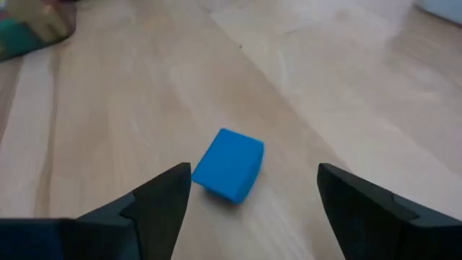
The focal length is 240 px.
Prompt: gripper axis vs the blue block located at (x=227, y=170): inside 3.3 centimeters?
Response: Yes

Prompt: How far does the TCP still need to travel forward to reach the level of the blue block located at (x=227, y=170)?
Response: Approx. 2.1 centimeters

